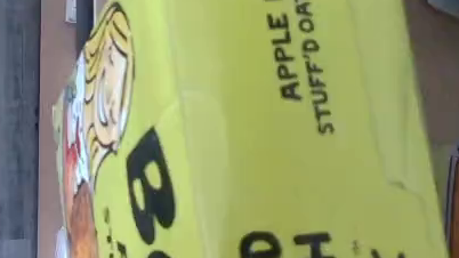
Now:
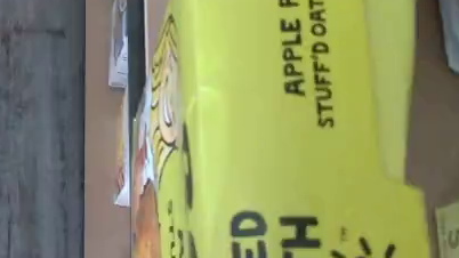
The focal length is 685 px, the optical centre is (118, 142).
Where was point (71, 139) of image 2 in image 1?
[26, 77]
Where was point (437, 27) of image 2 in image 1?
out of view
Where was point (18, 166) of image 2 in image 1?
out of view
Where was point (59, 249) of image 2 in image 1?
[13, 191]
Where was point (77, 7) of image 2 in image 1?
out of view
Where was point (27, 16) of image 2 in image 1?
out of view
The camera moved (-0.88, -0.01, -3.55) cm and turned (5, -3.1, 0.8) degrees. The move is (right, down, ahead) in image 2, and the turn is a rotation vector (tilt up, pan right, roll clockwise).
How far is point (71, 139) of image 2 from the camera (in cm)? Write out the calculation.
Match in image 1: (26, 77)
Lens distortion: small
Corrected for the turn = (26, 77) rotated by (-5, 3.1, -0.8) degrees = (63, 138)
Shift in x = 63 − 71 = -8 px, too small to triangulate
Estimated depth ≈ 107.6 cm
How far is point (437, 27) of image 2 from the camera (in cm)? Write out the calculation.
Match in image 1: out of view, so can't triangulate
Estimated depth ≈ 34.9 cm
